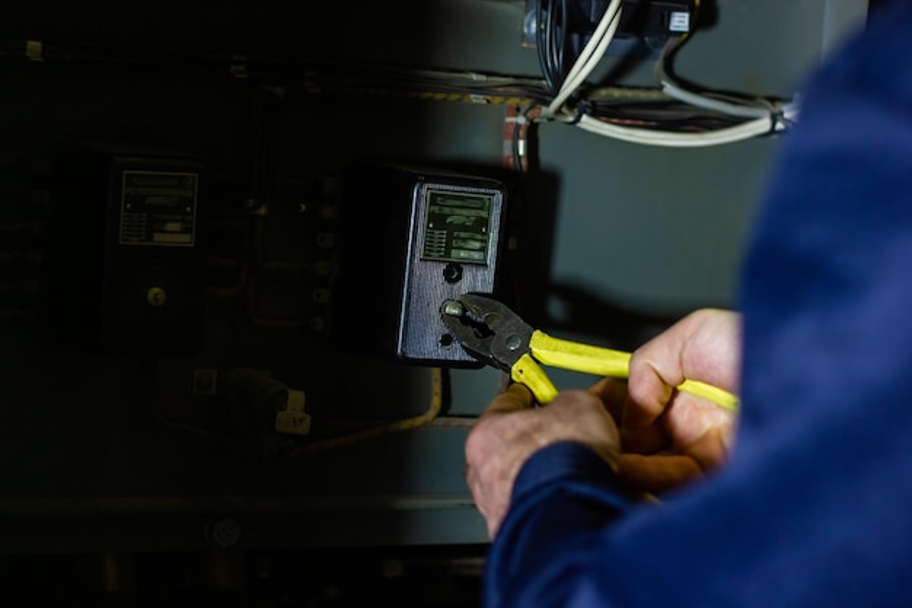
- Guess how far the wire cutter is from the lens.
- 1.083m.
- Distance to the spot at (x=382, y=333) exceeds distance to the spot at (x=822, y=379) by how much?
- The spot at (x=382, y=333) is farther by 0.431m.
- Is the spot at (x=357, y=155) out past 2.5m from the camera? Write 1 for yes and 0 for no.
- 0
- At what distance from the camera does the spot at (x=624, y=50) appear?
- 1.269m from the camera.
